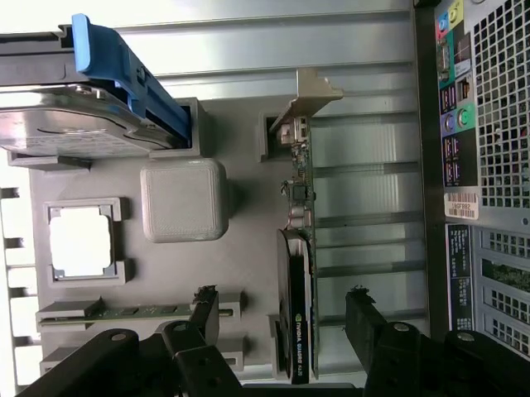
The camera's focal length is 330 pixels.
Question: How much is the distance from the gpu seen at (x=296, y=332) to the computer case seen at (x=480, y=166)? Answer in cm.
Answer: 15.1

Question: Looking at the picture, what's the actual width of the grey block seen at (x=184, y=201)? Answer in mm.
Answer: 30

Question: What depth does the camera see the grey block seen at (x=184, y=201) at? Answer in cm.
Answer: 11.2

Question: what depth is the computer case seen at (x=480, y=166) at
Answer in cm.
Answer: 20.0

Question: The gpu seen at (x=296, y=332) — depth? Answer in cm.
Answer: 18.0

